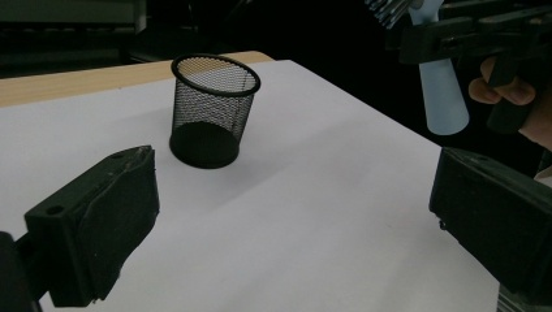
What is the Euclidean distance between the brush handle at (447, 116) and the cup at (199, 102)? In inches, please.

8.2

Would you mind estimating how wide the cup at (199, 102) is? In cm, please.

7.6

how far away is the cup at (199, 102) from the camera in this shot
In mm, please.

264

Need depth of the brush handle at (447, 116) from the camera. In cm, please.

21.6

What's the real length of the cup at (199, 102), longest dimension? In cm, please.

12.7

